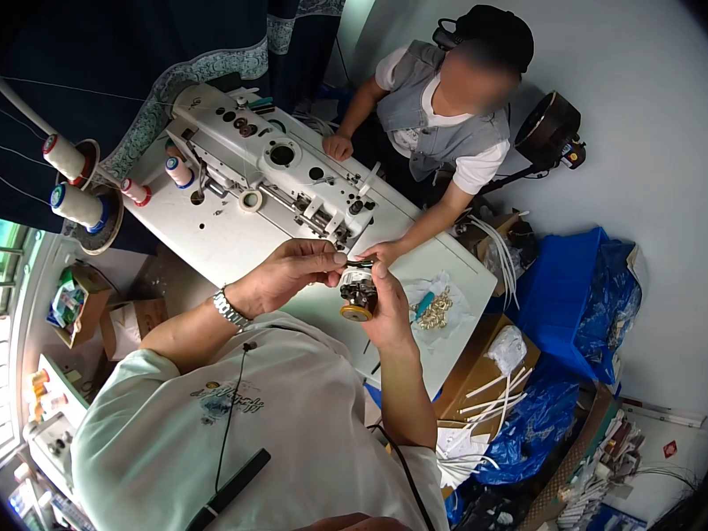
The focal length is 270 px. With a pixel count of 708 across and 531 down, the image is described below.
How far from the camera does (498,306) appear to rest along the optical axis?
132.3 cm

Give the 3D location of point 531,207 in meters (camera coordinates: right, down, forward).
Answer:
(1.068, -0.358, 1.372)

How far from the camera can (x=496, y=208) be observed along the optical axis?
1.611 metres

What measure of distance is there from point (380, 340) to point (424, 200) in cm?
76.5

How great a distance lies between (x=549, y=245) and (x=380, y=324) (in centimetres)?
157.5

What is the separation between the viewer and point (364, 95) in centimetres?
72.8

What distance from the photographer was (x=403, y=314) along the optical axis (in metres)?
0.351

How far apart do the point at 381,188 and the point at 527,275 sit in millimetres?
1188

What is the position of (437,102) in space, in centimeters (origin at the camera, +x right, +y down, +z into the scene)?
(21.4, -43.0, 59.7)

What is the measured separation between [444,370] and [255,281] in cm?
68.0

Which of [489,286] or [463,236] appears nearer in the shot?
[489,286]

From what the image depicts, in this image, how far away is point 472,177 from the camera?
26.96 inches

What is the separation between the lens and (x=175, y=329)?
0.315 metres

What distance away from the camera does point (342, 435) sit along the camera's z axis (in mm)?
281

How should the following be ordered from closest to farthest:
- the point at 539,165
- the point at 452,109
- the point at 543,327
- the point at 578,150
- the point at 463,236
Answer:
1. the point at 452,109
2. the point at 578,150
3. the point at 539,165
4. the point at 543,327
5. the point at 463,236

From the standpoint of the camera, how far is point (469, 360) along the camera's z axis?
1028 millimetres

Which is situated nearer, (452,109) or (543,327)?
(452,109)

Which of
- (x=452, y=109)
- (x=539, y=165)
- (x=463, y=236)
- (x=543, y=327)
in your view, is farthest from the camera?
(x=463, y=236)

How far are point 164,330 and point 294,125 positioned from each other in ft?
2.190

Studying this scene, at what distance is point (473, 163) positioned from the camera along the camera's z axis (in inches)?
25.83

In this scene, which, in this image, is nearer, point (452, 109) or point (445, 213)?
point (452, 109)

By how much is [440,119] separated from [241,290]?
25.35 inches

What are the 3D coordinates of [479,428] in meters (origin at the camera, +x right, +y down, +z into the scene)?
(0.572, 0.747, 0.989)
